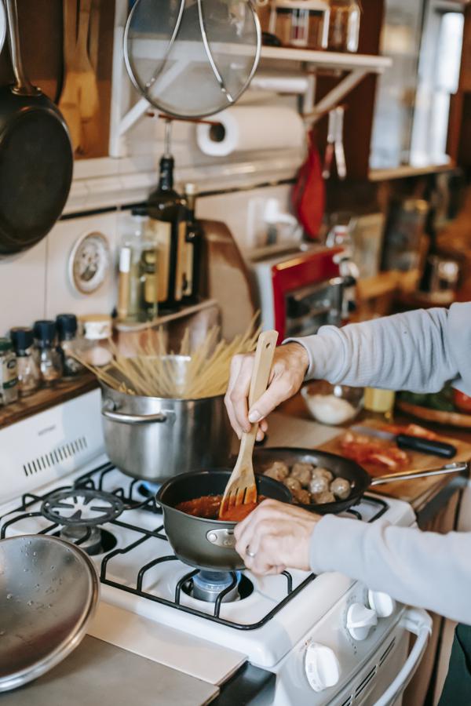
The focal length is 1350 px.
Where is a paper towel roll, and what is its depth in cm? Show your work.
Location: (251, 130)
Endpoints: (196, 136), (303, 125)
Span in pixels = √((303 − 196)² + (136 − 125)²) = 108 px
Physical span ≈ 21.9 cm
Depth = focal length × physical span / span in pixels = 1350 × 21.9 / 108 = 273.7 cm
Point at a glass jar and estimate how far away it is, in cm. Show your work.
Location: (138, 272)
Endpoints: (137, 320), (139, 209)
Span in pixels = √((139 − 137)² + (320 − 209)²) = 111 px
Physical span ≈ 21.0 cm
Depth = focal length × physical span / span in pixels = 1350 × 21.0 / 111 = 255.4 cm
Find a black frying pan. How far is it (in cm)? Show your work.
Location: (341, 472)
Endpoints: (253, 464), (467, 471)
Span in pixels = √((467 − 253)² + (471 − 464)²) = 214 px
Physical span ≈ 36.1 cm
Depth = focal length × physical span / span in pixels = 1350 × 36.1 / 214 = 227.7 cm
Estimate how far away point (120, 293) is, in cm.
255.8
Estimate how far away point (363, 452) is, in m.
2.525
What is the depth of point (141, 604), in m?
1.959
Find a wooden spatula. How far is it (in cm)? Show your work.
Location: (244, 460)
Endpoints: (222, 516), (269, 331)
Span in pixels = √((269 − 222)² + (516 − 331)²) = 191 px
Physical span ≈ 28.7 cm
Depth = focal length × physical span / span in pixels = 1350 × 28.7 / 191 = 202.9 cm
